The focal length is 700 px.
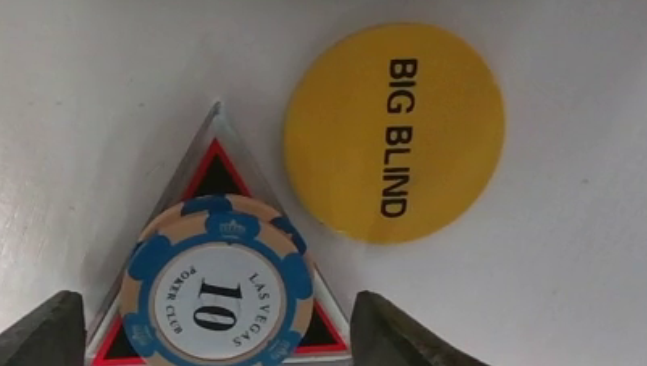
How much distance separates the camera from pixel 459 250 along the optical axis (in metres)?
0.168

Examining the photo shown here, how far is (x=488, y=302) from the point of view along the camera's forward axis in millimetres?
174

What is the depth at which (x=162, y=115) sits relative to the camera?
0.470ft

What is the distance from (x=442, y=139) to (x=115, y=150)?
70mm

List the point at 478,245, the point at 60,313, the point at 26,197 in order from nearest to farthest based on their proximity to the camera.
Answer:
the point at 60,313, the point at 26,197, the point at 478,245

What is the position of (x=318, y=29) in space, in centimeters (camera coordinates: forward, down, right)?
(14.5, -3.1, -0.2)

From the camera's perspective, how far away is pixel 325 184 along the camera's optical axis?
15.2 cm

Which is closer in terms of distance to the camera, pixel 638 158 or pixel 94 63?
pixel 94 63

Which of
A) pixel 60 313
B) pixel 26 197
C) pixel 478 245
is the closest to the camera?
pixel 60 313

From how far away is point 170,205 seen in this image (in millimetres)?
143

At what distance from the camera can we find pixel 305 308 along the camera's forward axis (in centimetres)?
13.7

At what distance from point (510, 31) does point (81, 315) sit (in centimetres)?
10.8

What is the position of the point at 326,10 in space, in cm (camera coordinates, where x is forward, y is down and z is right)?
(14.4, -3.5, 0.0)

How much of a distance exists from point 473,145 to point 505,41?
2.3cm

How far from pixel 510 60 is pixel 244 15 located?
0.190 feet

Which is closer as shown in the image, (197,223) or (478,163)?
(197,223)

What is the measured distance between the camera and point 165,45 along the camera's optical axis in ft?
0.457

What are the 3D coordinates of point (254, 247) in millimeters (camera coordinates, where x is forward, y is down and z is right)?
(131, 12, -14)

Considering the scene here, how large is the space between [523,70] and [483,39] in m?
0.012

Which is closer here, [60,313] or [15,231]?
[60,313]

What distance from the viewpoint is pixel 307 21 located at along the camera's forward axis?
144 millimetres

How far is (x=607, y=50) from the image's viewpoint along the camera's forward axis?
0.527 ft

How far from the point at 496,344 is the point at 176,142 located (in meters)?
0.094
